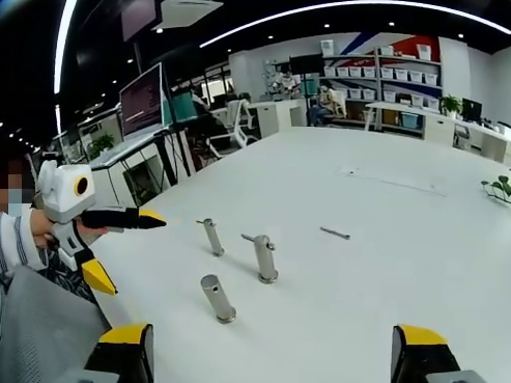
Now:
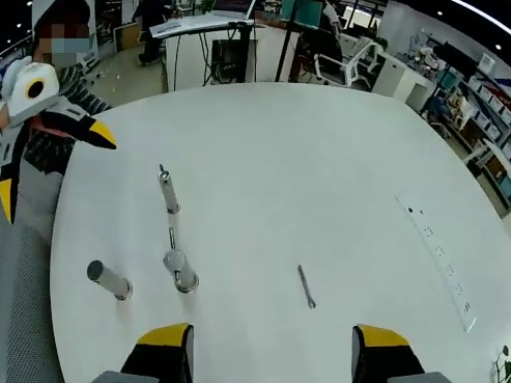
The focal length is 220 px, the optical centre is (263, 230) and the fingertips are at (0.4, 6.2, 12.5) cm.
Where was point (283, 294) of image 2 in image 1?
[326, 245]
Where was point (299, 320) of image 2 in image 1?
[349, 250]
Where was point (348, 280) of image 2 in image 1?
[353, 217]
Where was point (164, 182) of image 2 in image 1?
[209, 225]
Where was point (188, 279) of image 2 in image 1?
[270, 269]
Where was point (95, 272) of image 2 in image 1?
[211, 283]
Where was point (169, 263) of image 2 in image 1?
[260, 243]
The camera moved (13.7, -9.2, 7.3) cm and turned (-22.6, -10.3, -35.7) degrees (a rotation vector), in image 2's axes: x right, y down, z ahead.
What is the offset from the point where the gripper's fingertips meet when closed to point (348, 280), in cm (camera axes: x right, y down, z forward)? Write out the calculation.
In image 1: (353, 217)
Lens distortion: small
Without the rotation = (353, 217) rotated by (22.6, 10.3, 35.7) degrees = (425, 204)
Shift in x = 425 - 348 = 77 px
Pixels from centre = 425 - 263 = 162 px
Depth = (focal length × move right - pixels from centre × move ahead) / shift = (220 × 13.7 - 162 × 7.3) / 77 = (3014 - 1182.6) / 77 = 1831.4 / 77 = 23.8 cm
Right of the camera ≈ 10.0 cm
Down from the camera ≈ 5.9 cm
Offset = (right, down, depth) - fingertips = (10.0, 5.9, 23.8) - (0.4, 6.2, 12.5) = (9.6, -0.3, 11.3) cm
If I closed now, would that point be between the fingertips? no
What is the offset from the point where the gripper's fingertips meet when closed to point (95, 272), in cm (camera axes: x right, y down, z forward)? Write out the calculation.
In image 1: (211, 283)
Lens distortion: too large to triangulate
Depth by eye ≈ 15.5 cm
Right of the camera ≈ -15.3 cm
Down from the camera ≈ 3.8 cm
Offset = (right, down, depth) - fingertips = (-15.3, 3.8, 15.5) - (0.4, 6.2, 12.5) = (-15.7, -2.4, 3.0) cm
If I closed now, would that point be between the fingertips? no
